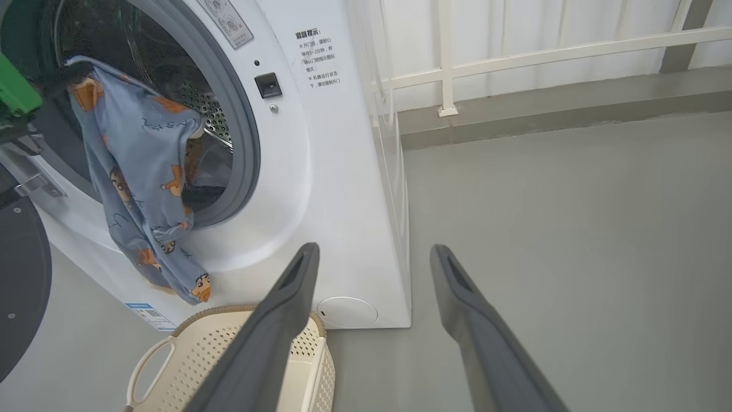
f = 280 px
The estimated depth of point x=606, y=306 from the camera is 465 millimeters.
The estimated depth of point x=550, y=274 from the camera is 538 millimeters.
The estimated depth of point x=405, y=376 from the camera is 454 millimeters.
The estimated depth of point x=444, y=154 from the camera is 982 millimeters.
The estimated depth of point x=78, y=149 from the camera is 381 millimeters.
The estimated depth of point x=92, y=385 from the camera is 558 millimeters.
